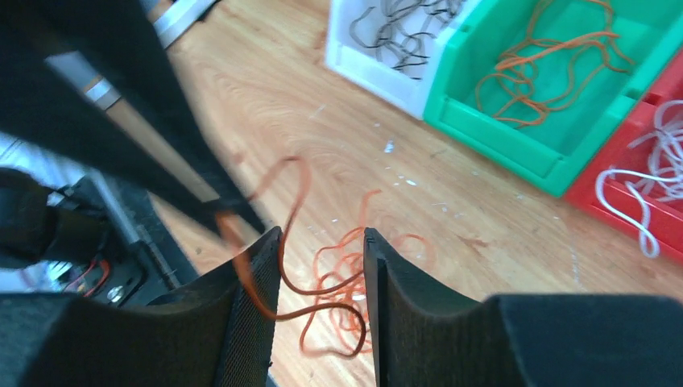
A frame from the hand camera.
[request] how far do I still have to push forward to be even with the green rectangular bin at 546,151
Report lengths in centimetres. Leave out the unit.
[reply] 9.4
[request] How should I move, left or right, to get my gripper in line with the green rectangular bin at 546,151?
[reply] right
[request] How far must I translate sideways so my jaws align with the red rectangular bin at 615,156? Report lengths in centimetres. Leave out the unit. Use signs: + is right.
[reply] 17.2
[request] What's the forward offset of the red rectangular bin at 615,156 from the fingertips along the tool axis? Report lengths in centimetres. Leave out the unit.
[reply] 6.8
